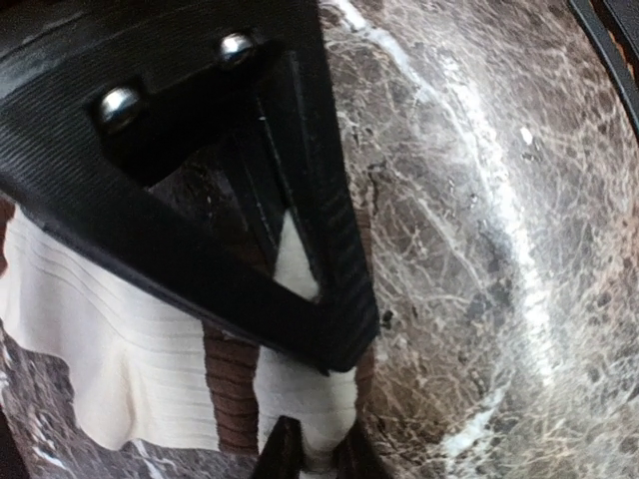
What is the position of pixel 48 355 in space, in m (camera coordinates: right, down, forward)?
(-0.137, 0.060, 0.135)

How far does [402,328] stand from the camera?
0.092 meters

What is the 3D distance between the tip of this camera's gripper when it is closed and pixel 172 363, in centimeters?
5.5

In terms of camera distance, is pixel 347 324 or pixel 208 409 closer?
pixel 347 324

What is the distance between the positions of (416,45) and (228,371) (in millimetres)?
118

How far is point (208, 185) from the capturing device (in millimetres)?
109

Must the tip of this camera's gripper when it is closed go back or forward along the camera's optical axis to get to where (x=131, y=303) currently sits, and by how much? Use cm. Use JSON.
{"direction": "forward", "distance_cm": 2.1}

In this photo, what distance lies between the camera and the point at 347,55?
0.320 ft

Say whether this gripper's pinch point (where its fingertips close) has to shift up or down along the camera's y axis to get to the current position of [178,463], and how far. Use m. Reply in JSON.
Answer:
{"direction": "down", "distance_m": 0.037}

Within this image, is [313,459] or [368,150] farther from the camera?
[368,150]

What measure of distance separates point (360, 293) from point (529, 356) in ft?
0.191

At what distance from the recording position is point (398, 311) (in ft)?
0.302

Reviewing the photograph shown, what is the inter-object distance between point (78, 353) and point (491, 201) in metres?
0.169

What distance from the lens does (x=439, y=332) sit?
3.49 inches

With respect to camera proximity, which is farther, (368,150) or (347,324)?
(368,150)

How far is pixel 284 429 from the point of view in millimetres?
75

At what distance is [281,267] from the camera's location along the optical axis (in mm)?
70

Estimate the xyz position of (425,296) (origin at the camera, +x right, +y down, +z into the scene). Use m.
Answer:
(0.032, 0.015, 0.090)

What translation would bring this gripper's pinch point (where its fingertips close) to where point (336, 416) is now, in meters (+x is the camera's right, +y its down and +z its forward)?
(0.003, -0.014, -0.022)

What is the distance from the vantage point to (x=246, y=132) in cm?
7.4

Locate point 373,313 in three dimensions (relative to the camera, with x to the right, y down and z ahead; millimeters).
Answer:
(13, 16, 72)

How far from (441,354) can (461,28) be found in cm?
10.0

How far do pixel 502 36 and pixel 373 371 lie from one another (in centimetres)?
11.2

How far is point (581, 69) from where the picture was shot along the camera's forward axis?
76 mm

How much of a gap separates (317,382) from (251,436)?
1.81 inches
